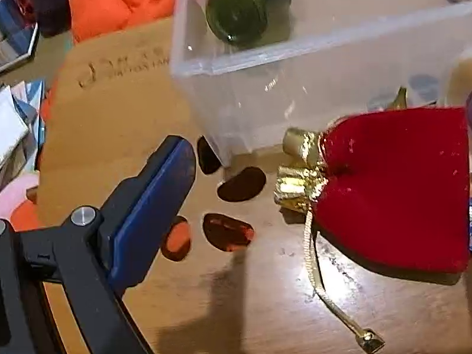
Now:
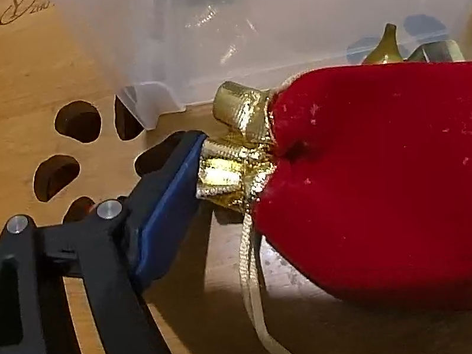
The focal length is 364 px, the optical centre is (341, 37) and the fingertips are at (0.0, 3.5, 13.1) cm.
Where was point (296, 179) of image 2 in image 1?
[342, 188]
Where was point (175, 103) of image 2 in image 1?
[245, 147]
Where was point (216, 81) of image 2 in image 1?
[277, 129]
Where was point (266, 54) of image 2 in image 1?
[314, 108]
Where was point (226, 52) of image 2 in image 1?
[289, 108]
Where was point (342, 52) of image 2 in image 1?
[366, 104]
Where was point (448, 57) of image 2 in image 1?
[440, 104]
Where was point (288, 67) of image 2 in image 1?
[328, 116]
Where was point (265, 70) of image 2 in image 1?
[310, 118]
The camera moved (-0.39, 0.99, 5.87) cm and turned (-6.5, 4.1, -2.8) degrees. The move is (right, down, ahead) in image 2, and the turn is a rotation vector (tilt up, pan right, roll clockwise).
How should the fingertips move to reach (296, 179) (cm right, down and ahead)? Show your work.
Match in image 1: (342, 188)
Lens distortion: too large to triangulate
Depth: about 9.3 cm
Right of the camera: about -1.2 cm
Down from the camera: about 3.9 cm
Offset = (right, down, depth) - fingertips = (-1.2, 3.9, 9.3) - (0.0, 3.5, 13.1) = (-1.2, 0.4, -3.8) cm
Between the fingers? maybe
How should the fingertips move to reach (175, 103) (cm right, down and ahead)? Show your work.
Match in image 1: (245, 147)
Lens distortion: too large to triangulate
Depth: about 12.3 cm
Right of the camera: about -6.1 cm
Down from the camera: about 2.5 cm
Offset = (right, down, depth) - fingertips = (-6.1, 2.5, 12.3) - (0.0, 3.5, 13.1) = (-6.1, -1.0, -0.8) cm
Between the fingers? no
